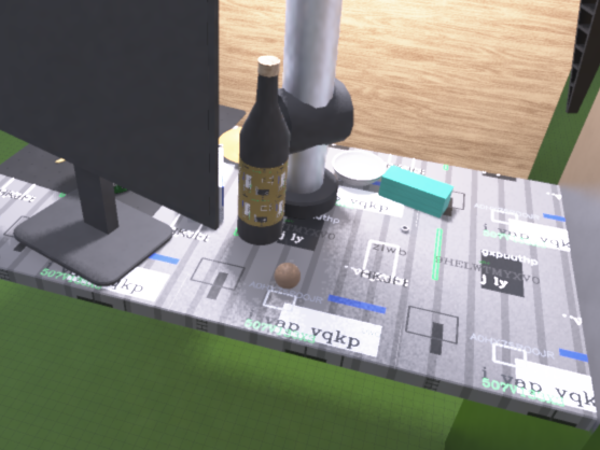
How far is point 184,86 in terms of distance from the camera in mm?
686

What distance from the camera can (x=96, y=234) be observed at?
0.952 m

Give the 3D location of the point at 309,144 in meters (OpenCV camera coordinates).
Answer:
(0.015, -0.128, 0.971)

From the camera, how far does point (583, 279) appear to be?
3.107 ft

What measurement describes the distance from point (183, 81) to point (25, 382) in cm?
145.7

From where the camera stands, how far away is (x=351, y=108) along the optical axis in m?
0.976

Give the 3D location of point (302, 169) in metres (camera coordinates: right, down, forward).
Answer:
(0.003, -0.093, 1.014)

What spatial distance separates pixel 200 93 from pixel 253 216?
30.4 centimetres

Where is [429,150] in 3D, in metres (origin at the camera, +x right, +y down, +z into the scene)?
(0.332, -0.193, 1.593)

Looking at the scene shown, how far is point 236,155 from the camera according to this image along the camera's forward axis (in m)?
1.178

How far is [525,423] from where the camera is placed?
106.6 centimetres

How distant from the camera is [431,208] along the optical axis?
1079 millimetres

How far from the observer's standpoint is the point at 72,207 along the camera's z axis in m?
1.001

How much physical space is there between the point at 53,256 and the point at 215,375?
1.064 m

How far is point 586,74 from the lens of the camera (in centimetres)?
57.7

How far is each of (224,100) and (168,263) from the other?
813 mm

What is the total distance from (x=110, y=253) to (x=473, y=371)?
55.6cm
